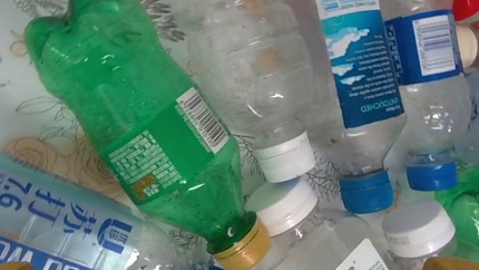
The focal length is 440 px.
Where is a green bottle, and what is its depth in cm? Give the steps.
Pixel: (101, 59)
Opposite edges: (68, 12), (255, 262)
Apparent span = sqrt((255 - 68)**2 + (262 - 12)**2) = 312 px
Real span ~ 15.3 cm
Distance from the camera = focal length * real span / apparent span = 440 * 15.3 / 312 = 21.6 cm
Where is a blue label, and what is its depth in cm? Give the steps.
Pixel: (422, 42)
Opposite edges: (417, 15), (429, 80)
Apparent span = sqrt((429 - 417)**2 + (80 - 15)**2) = 66 px
Real span ~ 4.0 cm
Distance from the camera = focal length * real span / apparent span = 440 * 4.0 / 66 = 26.7 cm
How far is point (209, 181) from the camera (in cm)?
20.8
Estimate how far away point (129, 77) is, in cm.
20.1
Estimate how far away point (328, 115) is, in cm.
24.2
